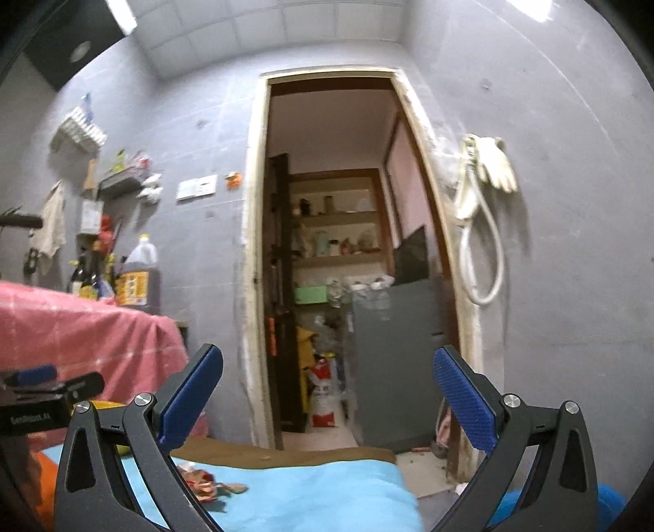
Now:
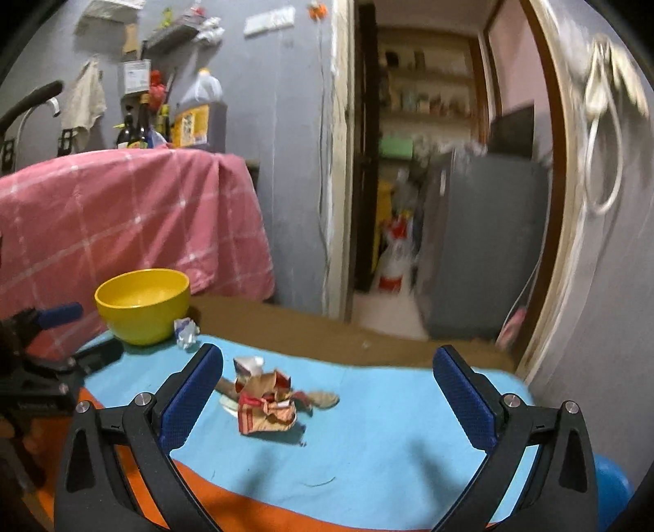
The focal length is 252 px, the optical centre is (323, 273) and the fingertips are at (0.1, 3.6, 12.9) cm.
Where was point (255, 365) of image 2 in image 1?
[189, 466]
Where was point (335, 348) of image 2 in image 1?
[245, 461]
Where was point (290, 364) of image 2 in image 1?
[213, 468]
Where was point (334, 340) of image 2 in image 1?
[244, 456]
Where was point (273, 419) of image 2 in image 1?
[201, 493]
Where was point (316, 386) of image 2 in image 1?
[232, 480]
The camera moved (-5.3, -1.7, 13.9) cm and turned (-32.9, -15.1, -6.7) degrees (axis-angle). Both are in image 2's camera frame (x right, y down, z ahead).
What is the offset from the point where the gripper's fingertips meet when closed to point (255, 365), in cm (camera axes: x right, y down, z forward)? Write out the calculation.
In image 1: (189, 466)
Lens distortion: too large to triangulate
Depth ≈ 20.2 cm
Right of the camera ≈ -5.9 cm
Down from the camera ≈ 8.0 cm
Offset = (right, down, depth) - fingertips = (-5.9, 8.0, 20.2) - (0.1, 3.6, 12.9) = (-6.0, 4.4, 7.3) cm
If I closed now, would that point be between the fingertips? no
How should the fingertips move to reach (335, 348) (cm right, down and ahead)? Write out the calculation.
In image 1: (245, 461)
Lens distortion: too large to triangulate
Depth ≈ 25.1 cm
Right of the camera ≈ 1.2 cm
Down from the camera ≈ 7.8 cm
Offset = (right, down, depth) - fingertips = (1.2, 7.8, 25.1) - (0.1, 3.6, 12.9) = (1.1, 4.2, 12.2) cm
If I closed now, would that point be between the fingertips? no
